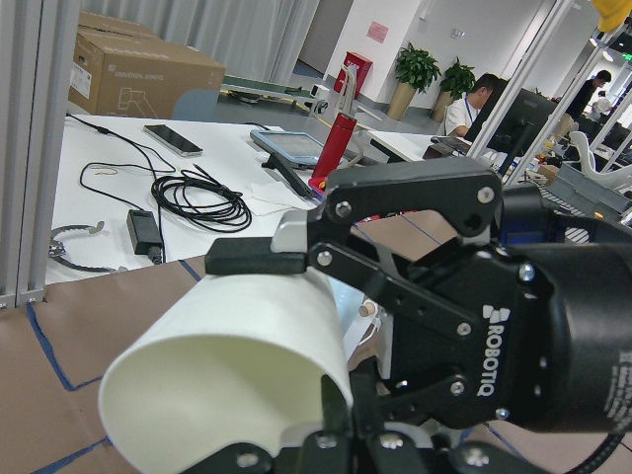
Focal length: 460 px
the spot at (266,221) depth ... 44 in
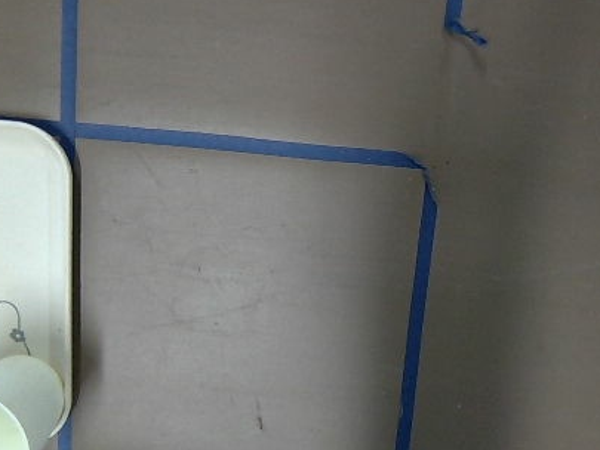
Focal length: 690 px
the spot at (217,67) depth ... 18 in
